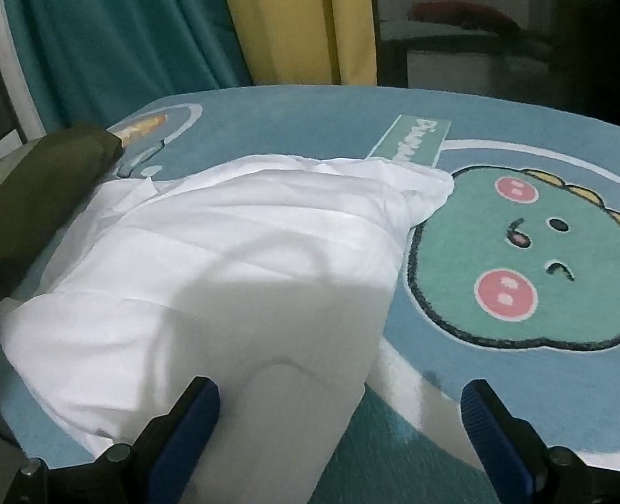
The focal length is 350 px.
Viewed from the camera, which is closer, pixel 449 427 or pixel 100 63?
pixel 449 427

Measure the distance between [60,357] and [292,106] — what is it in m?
0.418

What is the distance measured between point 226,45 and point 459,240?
593mm

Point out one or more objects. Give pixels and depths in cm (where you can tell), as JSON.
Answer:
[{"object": "folded olive-green garment", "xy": [35, 189]}, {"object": "white garment", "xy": [230, 279], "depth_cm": 14.6}, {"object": "cartoon dinosaur", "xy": [539, 279], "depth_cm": 17.0}]

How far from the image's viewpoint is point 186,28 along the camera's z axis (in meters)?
0.520

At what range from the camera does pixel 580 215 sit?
0.202 meters

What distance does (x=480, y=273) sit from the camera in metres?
0.184

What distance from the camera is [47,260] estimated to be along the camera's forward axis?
28.3 centimetres

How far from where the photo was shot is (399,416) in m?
0.135

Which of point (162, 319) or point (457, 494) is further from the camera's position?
point (162, 319)

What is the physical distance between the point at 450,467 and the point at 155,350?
0.436 ft

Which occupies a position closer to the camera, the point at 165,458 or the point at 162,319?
the point at 165,458

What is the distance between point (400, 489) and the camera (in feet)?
0.364

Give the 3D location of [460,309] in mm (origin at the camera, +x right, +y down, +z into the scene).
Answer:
(79, 29, 169)

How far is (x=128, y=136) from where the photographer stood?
50.3 cm

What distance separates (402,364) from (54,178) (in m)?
0.410

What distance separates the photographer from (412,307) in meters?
0.177

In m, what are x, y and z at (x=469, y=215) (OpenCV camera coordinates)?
(0.110, -0.028, 0.222)
